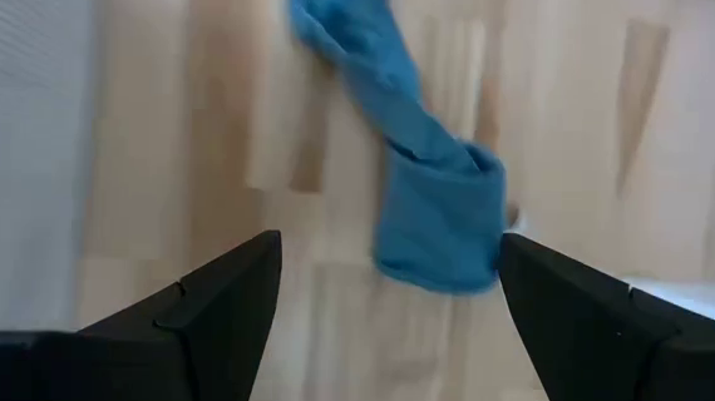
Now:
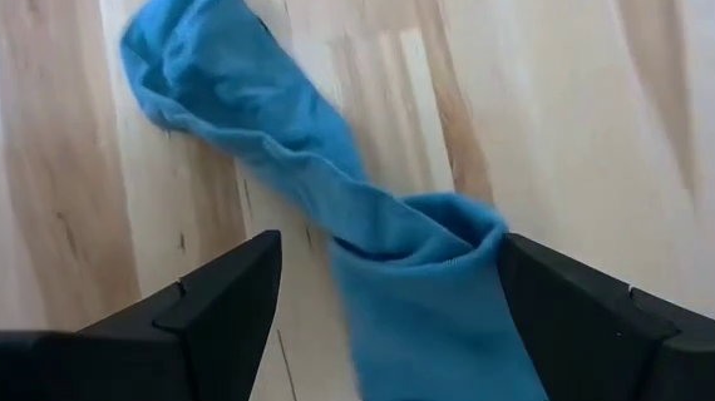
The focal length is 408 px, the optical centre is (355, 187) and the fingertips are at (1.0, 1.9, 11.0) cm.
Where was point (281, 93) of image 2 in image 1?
[383, 40]
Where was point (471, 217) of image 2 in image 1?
[483, 156]
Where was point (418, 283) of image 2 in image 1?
[444, 185]
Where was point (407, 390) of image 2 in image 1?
[409, 253]
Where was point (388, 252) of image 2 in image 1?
[430, 161]
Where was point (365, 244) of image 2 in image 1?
[418, 152]
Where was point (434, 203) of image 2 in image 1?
[462, 142]
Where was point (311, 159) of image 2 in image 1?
[398, 90]
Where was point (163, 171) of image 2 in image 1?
[290, 71]
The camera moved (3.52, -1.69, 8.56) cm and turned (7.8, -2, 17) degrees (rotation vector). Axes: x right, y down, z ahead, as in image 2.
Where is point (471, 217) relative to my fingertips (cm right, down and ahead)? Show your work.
Same point in image 1: (483, 156)
Lens distortion: small
With the camera's turn undone = (483, 156) rotated by (-7.8, 2, -17) degrees = (491, 172)
Disparity in y = 172 - 217 = -45 px
Pixels from centre = 172 - 187 = -15 px
Depth = (focal length × move down - pixels from centre × move ahead) / disparity = (408 × (-1.69) - (-15) × 8.56) / (-45) = (-689.52 - (-128.4)) / (-45) = -561.12 / (-45) = 12.5 cm
Right of the camera = (x - centre x) × depth / focal length = (471 - 355) × 12.5 / 408 = 3.6 cm
Down from the camera = (y - centre y) × depth / focal length = (217 - 187) × 12.5 / 408 = 0.9 cm
From the fingertips = (right, down, depth) - fingertips = (3.6, 0.9, 12.5) - (1.0, 1.9, 11.0) = (2.6, -1.0, 1.5) cm
Between the fingers? no
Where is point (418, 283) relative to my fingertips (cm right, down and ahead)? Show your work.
Same point in image 1: (444, 185)
Lens distortion: small
With the camera's turn undone = (444, 185) rotated by (-7.8, 2, -17) degrees = (463, 212)
Disparity in y = 212 - 283 = -71 px
Pixels from centre = 212 - 187 = 25 px
Depth = (focal length × move down - pixels from centre × move ahead) / disparity = (408 × (-1.69) - 25 × 8.56) / (-71) = (-689.52 - 214) / (-71) = -903.52 / (-71) = 12.7 cm
Right of the camera = (x - centre x) × depth / focal length = (418 - 355) × 12.7 / 408 = 2.0 cm
Down from the camera = (y - centre y) × depth / focal length = (283 - 187) × 12.7 / 408 = 3.0 cm
From the fingertips = (right, down, depth) - fingertips = (2.0, 3.0, 12.7) - (1.0, 1.9, 11.0) = (1.0, 1.1, 1.7) cm
Between the fingers? maybe
